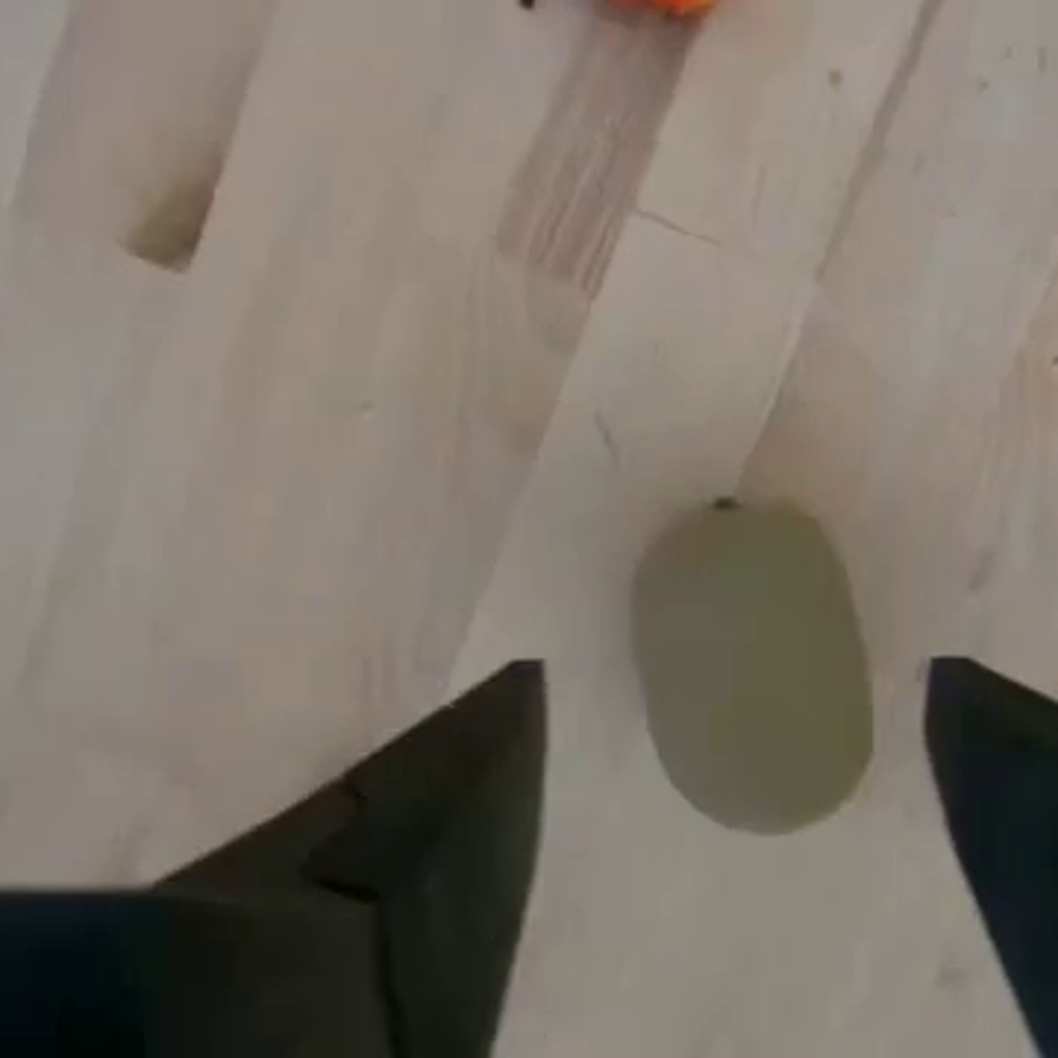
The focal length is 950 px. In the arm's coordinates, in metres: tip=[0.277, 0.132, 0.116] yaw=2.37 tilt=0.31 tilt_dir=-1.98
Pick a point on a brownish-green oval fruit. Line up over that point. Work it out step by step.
Brownish-green oval fruit: at (750, 648)
Going straight down, the gripper lands at: (738, 592)
Error right in the image: about 0.003 m
Error up in the image: about -0.010 m
Image right, in the arm's axes = (cos(yaw), sin(yaw)) = (cos(2.37), sin(2.37)) = (-0.717, 0.697)
Image up, in the arm's axes = (-sin(yaw), cos(yaw)) = (-0.697, -0.717)
Move = error right * image right + error up * image up = 0.003 * (-0.717, 0.697) + (-0.010) * (-0.697, -0.717) = (0.005, 0.009) m
New position = tip + move = (0.277, 0.132) + (0.005, 0.009) = (0.282, 0.141) m
Distance to move = sqrt(0.005^2 + 0.009^2) = 0.010 m
Lined up already (within 0.02 m)? 0.010 < 0.02, so yes
